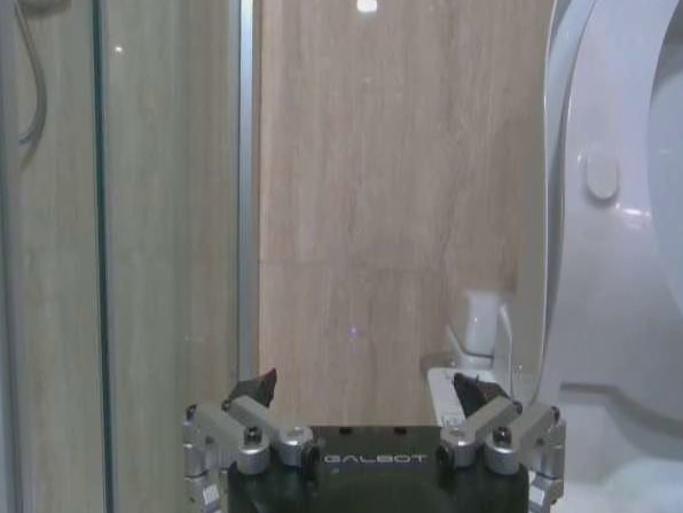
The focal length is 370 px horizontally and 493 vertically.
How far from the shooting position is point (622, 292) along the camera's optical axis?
0.334 meters

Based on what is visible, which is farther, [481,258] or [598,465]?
[481,258]

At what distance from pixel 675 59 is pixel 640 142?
152 millimetres

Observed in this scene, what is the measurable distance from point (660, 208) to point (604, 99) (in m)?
0.141

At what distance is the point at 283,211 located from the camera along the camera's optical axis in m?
0.694

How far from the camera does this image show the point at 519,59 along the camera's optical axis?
2.202 feet

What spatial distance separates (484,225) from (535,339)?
0.358m

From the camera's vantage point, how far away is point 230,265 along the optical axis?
0.661 m

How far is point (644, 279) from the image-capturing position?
0.334 m

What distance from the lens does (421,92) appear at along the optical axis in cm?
68.2

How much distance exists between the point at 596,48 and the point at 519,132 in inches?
12.10

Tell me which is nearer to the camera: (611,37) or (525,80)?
(611,37)

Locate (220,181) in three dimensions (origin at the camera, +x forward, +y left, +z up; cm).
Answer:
(67.0, 21.7, 9.9)

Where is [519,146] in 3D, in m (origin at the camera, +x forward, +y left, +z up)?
(0.680, -0.330, 0.153)

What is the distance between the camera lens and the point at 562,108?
14.82 inches

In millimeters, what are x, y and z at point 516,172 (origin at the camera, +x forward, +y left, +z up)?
(681, -324, 116)

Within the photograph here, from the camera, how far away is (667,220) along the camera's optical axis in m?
0.416

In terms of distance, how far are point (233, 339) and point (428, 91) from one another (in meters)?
0.493

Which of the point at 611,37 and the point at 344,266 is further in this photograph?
the point at 344,266

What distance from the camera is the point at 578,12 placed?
0.395 meters

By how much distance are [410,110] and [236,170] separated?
327 millimetres
